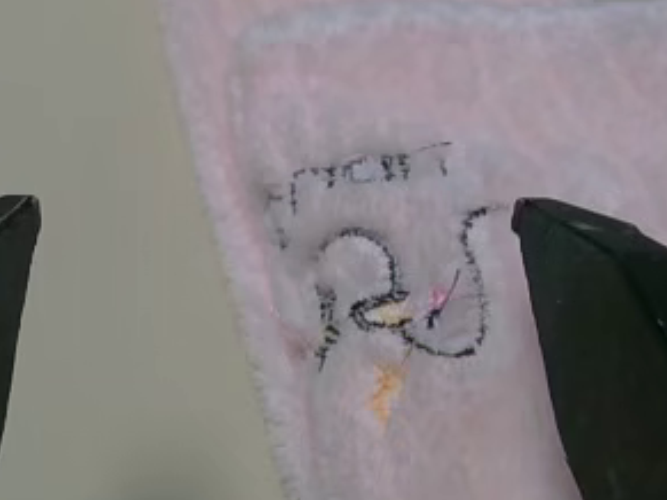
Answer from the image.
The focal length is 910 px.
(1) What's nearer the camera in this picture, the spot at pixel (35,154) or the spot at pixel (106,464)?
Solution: spot at pixel (106,464)
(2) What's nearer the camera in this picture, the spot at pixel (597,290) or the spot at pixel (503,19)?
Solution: spot at pixel (597,290)
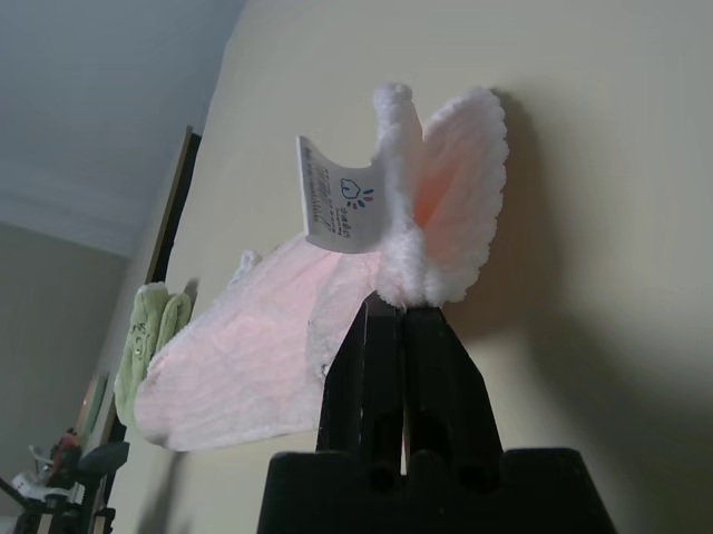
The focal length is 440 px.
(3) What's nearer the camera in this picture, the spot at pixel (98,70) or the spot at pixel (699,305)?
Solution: spot at pixel (699,305)
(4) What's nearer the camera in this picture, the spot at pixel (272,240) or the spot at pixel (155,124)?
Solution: spot at pixel (272,240)
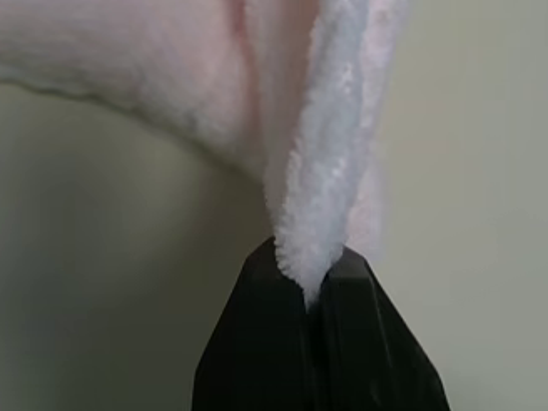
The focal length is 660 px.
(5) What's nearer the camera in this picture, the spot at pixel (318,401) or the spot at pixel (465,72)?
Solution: spot at pixel (318,401)
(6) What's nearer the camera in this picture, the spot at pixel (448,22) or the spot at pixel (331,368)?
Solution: spot at pixel (331,368)
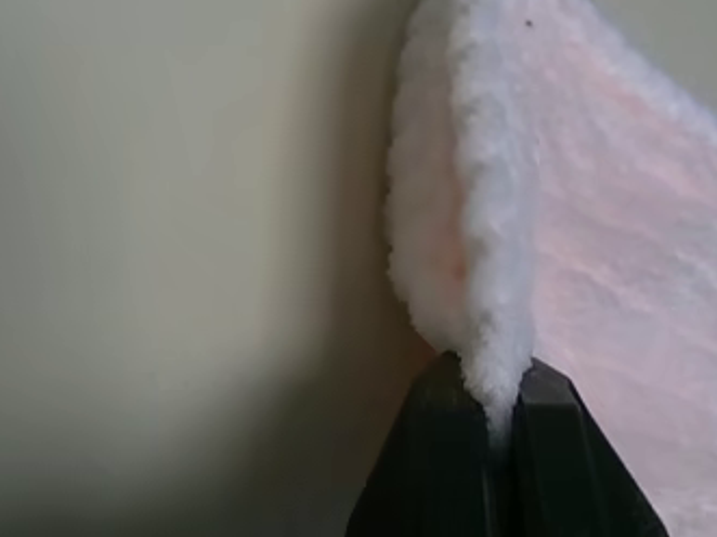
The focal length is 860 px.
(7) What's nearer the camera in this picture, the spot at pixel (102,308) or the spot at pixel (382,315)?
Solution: spot at pixel (102,308)
